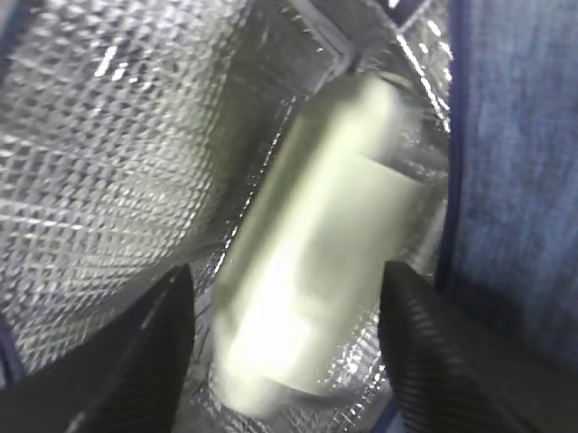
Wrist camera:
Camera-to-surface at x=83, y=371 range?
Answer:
The picture puts the surface at x=83, y=371 at a depth of 7.1 cm.
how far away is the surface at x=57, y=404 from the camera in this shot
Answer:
Relative to the camera, the surface at x=57, y=404 sits at a depth of 6.1 cm.
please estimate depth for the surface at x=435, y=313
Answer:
The distance from the camera to the surface at x=435, y=313 is 9.0 cm.
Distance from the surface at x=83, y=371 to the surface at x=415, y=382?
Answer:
The estimated distance from the surface at x=83, y=371 to the surface at x=415, y=382 is 6.5 cm.
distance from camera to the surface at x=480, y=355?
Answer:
The camera sees the surface at x=480, y=355 at a depth of 7.6 cm.
